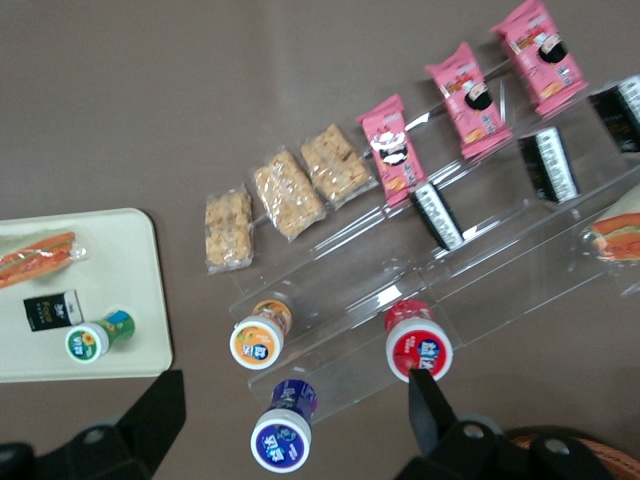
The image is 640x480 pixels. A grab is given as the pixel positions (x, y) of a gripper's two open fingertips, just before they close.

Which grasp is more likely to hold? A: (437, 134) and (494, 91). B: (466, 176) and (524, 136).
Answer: A

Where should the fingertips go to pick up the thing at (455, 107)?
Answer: [[430, 123], [498, 91]]

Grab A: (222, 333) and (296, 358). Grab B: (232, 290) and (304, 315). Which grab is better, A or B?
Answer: A

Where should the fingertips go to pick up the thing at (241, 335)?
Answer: [[234, 314], [289, 355]]

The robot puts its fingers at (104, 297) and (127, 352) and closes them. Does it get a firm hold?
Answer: No

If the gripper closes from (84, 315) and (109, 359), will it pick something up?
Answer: Yes

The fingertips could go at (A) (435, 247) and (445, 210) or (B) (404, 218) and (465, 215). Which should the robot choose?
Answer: B

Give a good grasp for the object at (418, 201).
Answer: [[413, 227], [454, 203]]

